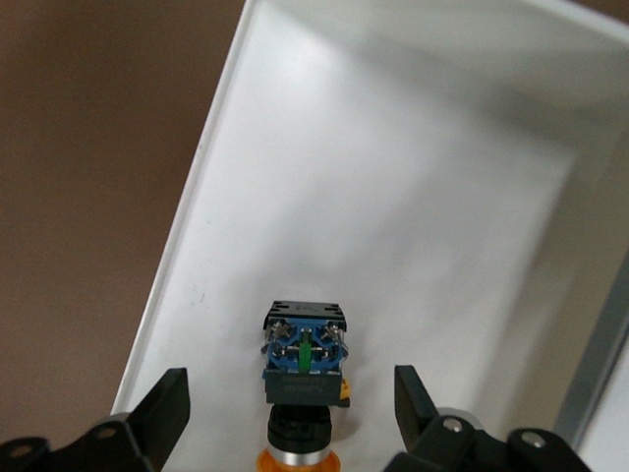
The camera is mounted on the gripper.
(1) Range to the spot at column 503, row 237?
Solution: Roughly 0.269 m.
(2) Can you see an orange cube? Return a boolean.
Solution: False
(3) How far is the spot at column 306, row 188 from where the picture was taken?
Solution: Roughly 0.265 m.
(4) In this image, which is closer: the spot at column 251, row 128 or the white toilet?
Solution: I can't tell, because I don't see any white toilet.
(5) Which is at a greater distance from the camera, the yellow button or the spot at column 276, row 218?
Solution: The spot at column 276, row 218.
